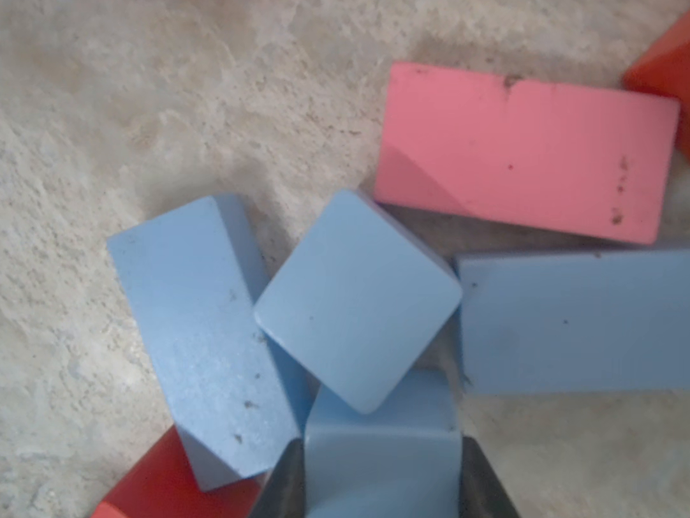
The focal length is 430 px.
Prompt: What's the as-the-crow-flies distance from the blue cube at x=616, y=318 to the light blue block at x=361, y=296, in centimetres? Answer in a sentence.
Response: The distance of the blue cube at x=616, y=318 from the light blue block at x=361, y=296 is about 5.7 centimetres.

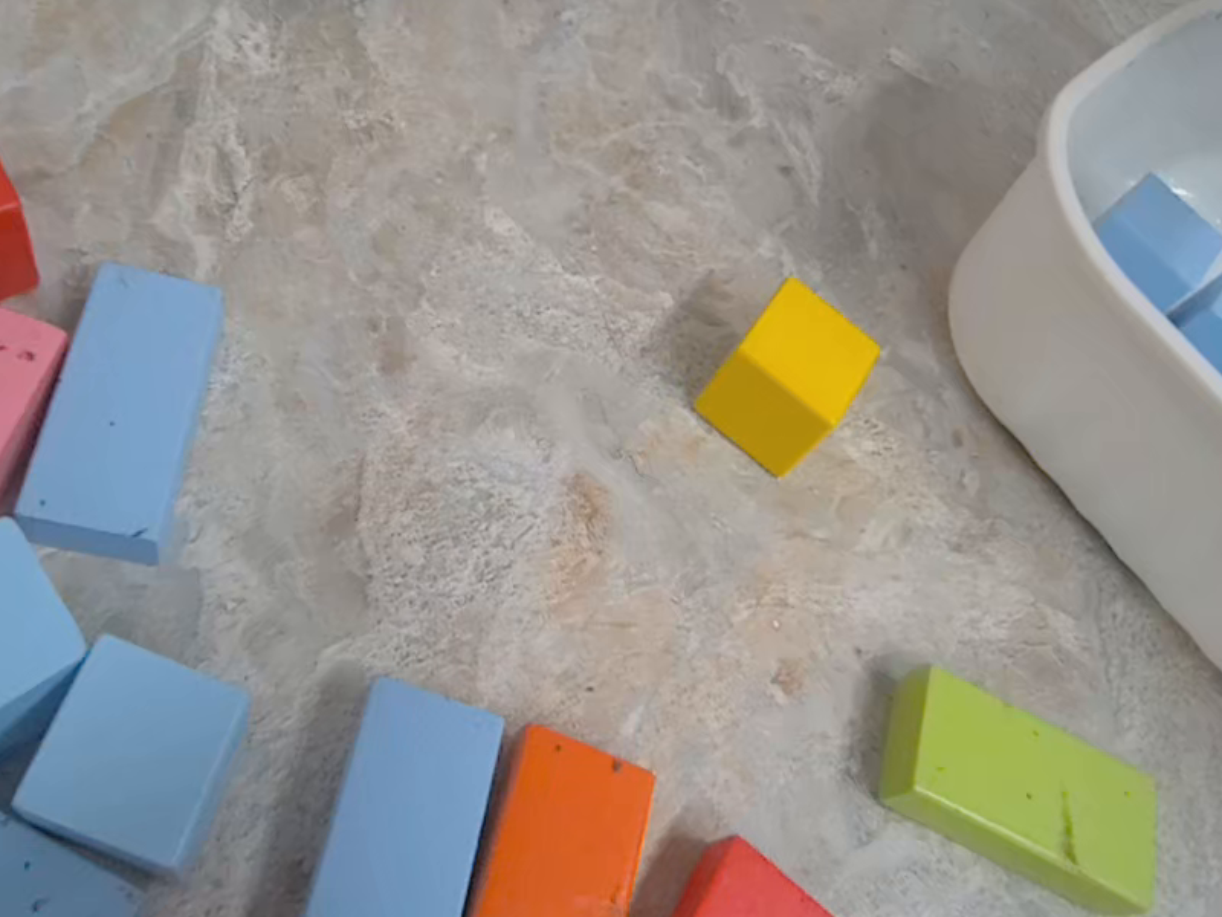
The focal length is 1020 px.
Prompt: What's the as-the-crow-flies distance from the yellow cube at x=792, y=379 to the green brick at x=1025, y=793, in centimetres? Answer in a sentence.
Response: The distance of the yellow cube at x=792, y=379 from the green brick at x=1025, y=793 is about 9.8 centimetres.

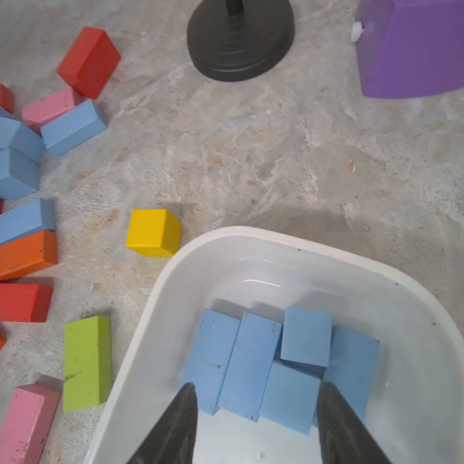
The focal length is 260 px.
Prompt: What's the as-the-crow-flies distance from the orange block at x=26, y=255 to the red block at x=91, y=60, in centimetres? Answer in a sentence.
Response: The distance of the orange block at x=26, y=255 from the red block at x=91, y=60 is about 20.0 centimetres.

